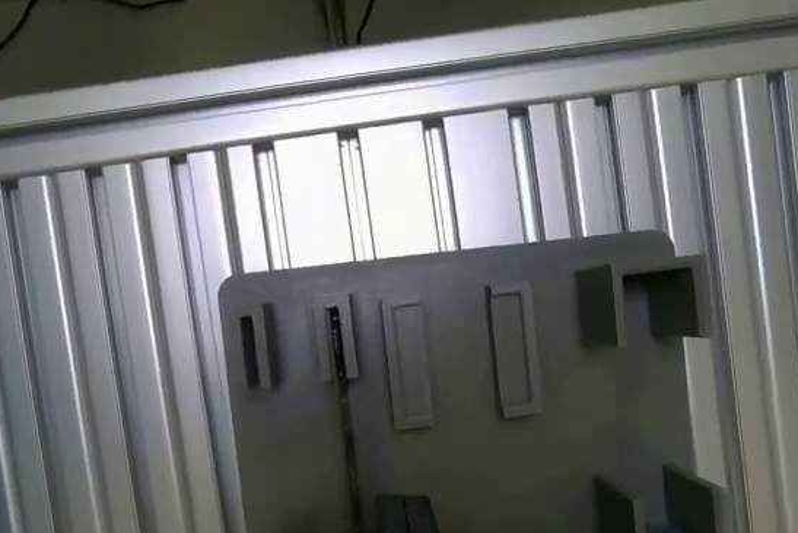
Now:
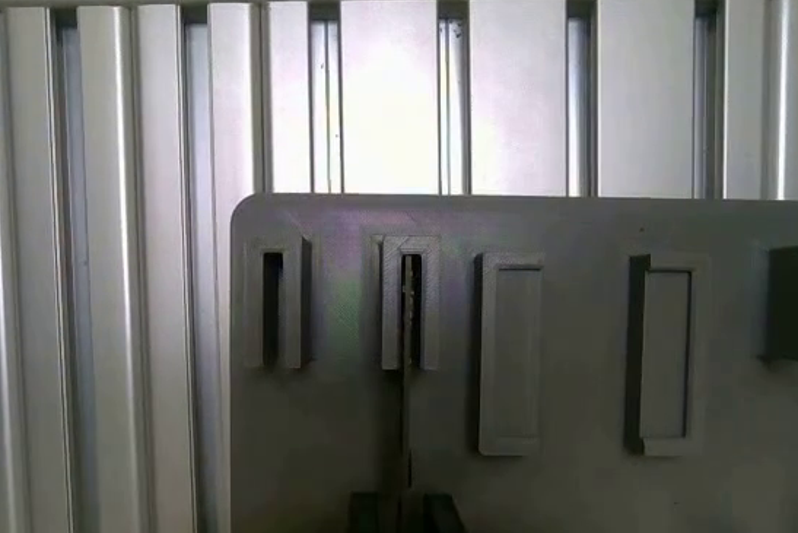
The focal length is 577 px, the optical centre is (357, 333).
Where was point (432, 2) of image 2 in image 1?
[333, 135]
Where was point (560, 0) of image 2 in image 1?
[417, 124]
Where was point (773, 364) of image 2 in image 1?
[591, 348]
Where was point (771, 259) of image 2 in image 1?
[576, 277]
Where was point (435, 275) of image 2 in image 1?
[348, 318]
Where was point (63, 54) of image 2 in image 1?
[95, 197]
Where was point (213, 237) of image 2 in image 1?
[208, 307]
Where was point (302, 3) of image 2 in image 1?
[248, 146]
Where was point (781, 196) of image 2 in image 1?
[583, 233]
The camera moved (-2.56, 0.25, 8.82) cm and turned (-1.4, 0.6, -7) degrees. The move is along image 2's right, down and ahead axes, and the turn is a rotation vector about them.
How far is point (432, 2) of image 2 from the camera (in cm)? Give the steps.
Same point in image 1: (333, 135)
Lens distortion: small
With the camera's turn undone = (333, 135) rotated by (1.4, -0.6, 7) degrees = (352, 117)
Disparity in y = 117 - 2 = 115 px
Pixels from centre = 117 - 333 = -216 px
Depth = (focal length · move down - pixels from centre · move ahead) / disparity = (577 · 0.25 - (-216) · 8.82) / 115 = (144.25 - (-1905.12)) / 115 = 2049.37 / 115 = 17.8 cm
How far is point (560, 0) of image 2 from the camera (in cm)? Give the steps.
Same point in image 1: (417, 124)
Lens distortion: small
With the camera's turn undone = (417, 124) rotated by (1.4, -0.6, 7) degrees = (437, 117)
Disparity in x = 437 - 560 = -123 px
Pixels from centre = 437 - 357 = 80 px
Depth = (focal length · move right - pixels from centre · move ahead) / disparity = (577 · (-2.56) - 80 · 8.82) / (-123) = (-1477.12 - 705.6) / (-123) = -2182.72 / (-123) = 17.7 cm
